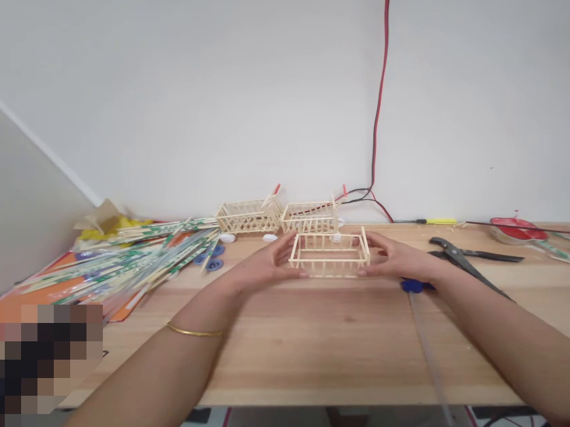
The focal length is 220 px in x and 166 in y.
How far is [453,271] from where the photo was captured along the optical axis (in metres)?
0.265

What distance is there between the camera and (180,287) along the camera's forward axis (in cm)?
43.2

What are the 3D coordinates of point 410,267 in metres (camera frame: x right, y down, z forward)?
(0.178, 0.101, 0.285)

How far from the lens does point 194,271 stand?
459 mm

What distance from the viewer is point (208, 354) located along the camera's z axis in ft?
0.947

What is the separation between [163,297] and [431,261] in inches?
17.38

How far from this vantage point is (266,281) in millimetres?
329

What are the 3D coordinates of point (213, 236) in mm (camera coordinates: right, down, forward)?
(-155, 67, 523)

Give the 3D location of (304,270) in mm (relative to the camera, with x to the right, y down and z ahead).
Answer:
(33, 118, 347)

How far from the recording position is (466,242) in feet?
1.385

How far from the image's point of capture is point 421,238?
17.84 inches

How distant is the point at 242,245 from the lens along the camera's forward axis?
0.522 metres

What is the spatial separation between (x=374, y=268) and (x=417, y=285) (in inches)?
4.20

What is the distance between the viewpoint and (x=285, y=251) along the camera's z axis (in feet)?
1.335
